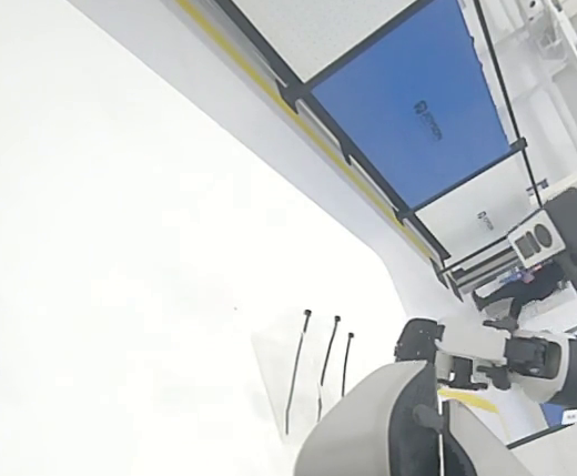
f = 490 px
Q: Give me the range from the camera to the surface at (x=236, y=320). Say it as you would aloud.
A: forty centimetres
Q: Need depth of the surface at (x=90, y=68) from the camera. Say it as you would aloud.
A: forty-one centimetres
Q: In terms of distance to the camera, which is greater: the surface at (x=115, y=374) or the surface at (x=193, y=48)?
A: the surface at (x=193, y=48)
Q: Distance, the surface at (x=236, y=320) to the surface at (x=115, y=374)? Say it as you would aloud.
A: twelve centimetres
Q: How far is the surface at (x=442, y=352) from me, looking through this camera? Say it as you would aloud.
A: thirty-two centimetres
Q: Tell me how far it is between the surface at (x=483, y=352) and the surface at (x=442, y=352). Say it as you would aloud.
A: three centimetres
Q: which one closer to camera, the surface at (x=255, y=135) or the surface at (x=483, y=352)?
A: the surface at (x=483, y=352)
